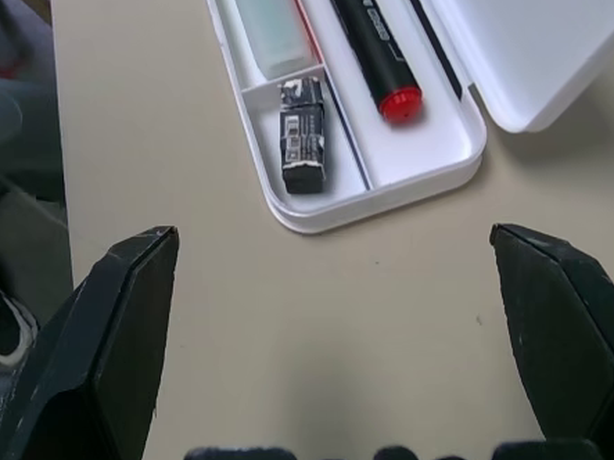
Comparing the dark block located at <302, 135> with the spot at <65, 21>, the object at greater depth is the spot at <65, 21>.
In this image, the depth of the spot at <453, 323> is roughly 190 millimetres.
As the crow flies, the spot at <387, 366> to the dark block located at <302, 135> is 91 millimetres.
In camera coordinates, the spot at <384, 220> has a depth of 207 millimetres.
